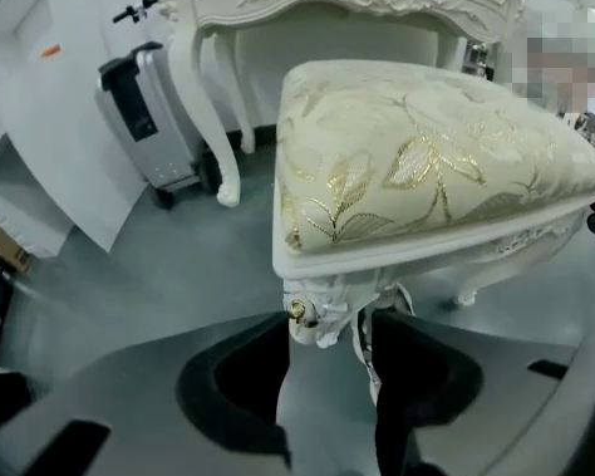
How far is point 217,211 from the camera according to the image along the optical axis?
2.241ft

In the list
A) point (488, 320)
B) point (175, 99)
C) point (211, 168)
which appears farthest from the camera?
point (211, 168)

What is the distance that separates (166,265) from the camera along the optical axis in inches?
23.24

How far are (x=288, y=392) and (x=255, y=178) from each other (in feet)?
2.343

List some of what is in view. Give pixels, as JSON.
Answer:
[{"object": "grey wheeled case", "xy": [152, 127]}]

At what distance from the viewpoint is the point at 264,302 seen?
49.2 centimetres

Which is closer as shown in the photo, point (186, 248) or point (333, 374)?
point (333, 374)

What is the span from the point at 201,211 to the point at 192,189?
17.0cm

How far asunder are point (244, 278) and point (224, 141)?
0.400m

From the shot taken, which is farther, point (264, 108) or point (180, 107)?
point (264, 108)

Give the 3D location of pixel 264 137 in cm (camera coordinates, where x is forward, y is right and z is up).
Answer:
(87.1, -17.7, 49.3)

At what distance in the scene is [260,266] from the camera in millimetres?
545

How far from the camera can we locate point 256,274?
21.07 inches

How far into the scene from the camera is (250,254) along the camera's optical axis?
57.0 cm

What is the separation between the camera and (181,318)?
0.499 m

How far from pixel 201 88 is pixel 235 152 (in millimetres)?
527

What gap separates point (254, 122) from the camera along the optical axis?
2.701ft

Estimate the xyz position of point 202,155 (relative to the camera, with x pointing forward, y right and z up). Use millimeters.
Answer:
(654, -365, 302)
